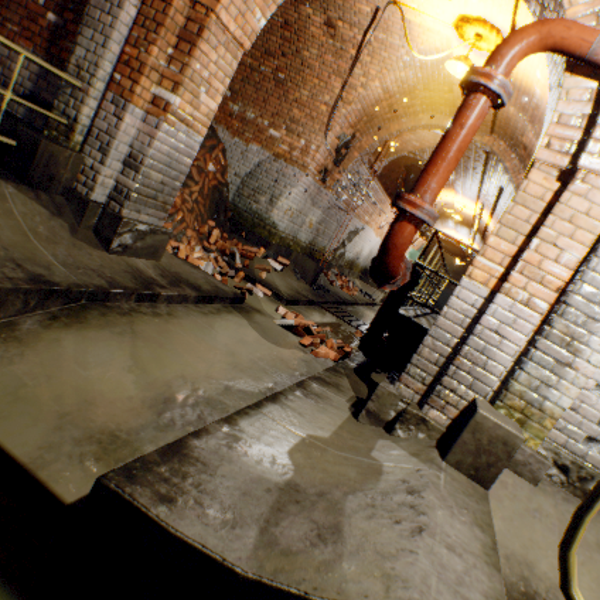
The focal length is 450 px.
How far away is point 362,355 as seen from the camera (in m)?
6.83

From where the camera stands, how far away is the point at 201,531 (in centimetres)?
178

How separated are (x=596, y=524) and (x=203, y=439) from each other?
2769 millimetres

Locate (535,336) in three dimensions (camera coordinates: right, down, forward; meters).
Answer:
(1.80, 0.29, 3.41)

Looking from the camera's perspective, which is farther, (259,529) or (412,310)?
(412,310)

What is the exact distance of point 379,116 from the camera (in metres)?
9.81

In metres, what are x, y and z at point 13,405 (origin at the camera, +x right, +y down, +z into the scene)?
(-1.62, 0.61, 2.56)

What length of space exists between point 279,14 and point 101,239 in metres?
6.35

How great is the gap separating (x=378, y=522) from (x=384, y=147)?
1070cm

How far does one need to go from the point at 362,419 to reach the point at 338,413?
0.69 feet

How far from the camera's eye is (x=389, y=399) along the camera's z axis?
3.71 metres

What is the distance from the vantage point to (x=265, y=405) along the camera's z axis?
10.9 feet

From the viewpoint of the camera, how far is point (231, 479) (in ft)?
7.34

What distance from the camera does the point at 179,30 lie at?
14.9 ft

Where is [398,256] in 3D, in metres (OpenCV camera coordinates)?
(0.79, -0.33, 3.67)

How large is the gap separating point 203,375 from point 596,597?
9.72ft

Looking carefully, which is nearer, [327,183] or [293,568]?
[293,568]

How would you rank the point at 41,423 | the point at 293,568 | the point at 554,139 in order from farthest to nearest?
the point at 554,139 > the point at 41,423 > the point at 293,568

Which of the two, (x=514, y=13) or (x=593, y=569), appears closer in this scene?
(x=593, y=569)

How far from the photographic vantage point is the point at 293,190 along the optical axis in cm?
958

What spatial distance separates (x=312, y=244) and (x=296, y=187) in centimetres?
270

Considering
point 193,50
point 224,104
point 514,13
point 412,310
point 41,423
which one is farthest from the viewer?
point 224,104

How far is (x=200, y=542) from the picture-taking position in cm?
171
